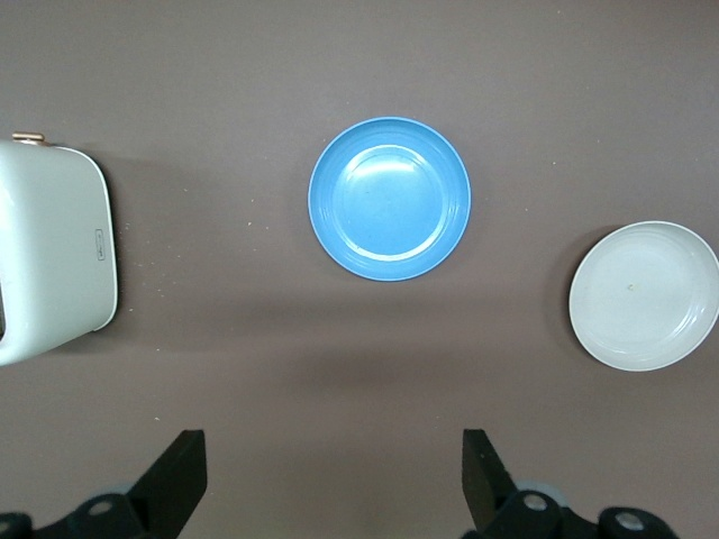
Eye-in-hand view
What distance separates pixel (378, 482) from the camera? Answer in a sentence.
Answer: It's about 61.9cm away.
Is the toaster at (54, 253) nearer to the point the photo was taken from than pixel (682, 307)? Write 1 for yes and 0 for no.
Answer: 1
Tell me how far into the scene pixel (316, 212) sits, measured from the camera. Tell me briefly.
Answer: Depth: 53.8cm.
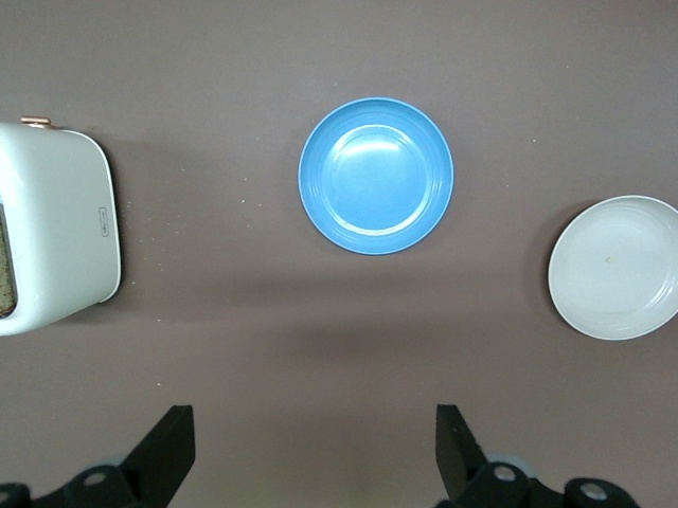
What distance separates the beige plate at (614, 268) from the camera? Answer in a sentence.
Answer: It's about 55.2cm away.
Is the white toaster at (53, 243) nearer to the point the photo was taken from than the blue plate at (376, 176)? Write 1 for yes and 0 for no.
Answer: 1
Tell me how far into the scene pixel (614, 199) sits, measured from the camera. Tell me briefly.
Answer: Depth: 52.1cm.
